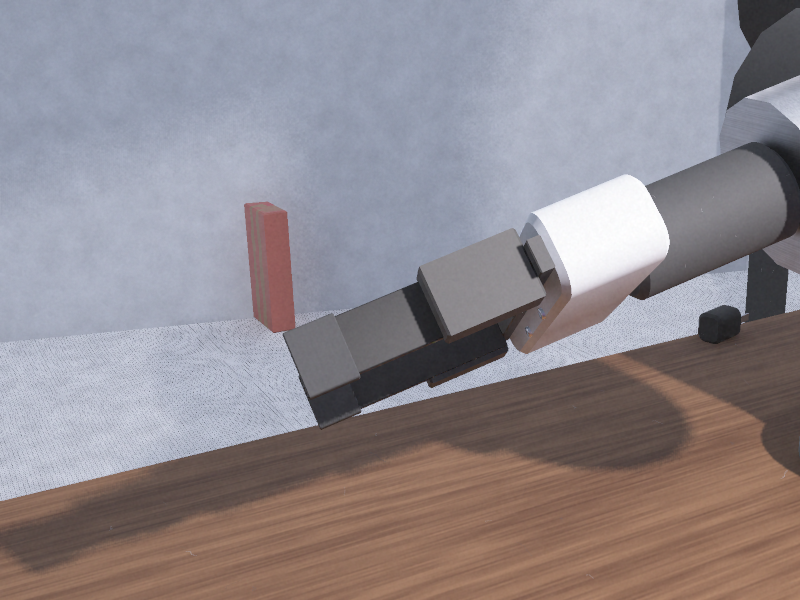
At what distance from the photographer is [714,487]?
0.63 m

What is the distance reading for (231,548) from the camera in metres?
0.59

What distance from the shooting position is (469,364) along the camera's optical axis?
1.540ft

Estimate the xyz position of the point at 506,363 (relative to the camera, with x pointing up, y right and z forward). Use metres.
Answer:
(-0.158, 0.265, 2.526)

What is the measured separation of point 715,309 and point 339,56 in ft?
6.74

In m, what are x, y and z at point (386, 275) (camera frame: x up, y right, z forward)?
(0.072, -0.040, 2.981)

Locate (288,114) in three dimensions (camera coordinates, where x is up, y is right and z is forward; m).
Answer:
(0.510, -0.307, 2.789)

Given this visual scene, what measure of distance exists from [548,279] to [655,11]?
8.969 feet

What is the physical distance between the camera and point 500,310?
1.216 ft

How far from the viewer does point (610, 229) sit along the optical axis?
374mm

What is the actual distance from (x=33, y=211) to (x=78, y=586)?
2.36 m

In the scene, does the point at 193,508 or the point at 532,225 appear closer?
the point at 532,225

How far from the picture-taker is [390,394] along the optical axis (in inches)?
18.26

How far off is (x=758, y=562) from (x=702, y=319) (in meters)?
0.35

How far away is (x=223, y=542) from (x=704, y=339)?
474 mm

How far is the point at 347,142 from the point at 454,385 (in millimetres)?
827

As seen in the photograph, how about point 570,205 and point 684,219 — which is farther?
point 684,219

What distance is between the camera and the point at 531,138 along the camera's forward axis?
2.94 metres

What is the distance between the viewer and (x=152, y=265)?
2.84m

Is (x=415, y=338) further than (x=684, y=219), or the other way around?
(x=684, y=219)

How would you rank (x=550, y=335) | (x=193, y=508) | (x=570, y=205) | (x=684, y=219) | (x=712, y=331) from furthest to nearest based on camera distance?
(x=712, y=331)
(x=193, y=508)
(x=550, y=335)
(x=684, y=219)
(x=570, y=205)

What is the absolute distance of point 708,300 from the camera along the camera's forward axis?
2938 millimetres

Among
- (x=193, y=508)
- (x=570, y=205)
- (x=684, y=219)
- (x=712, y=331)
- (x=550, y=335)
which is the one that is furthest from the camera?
(x=712, y=331)
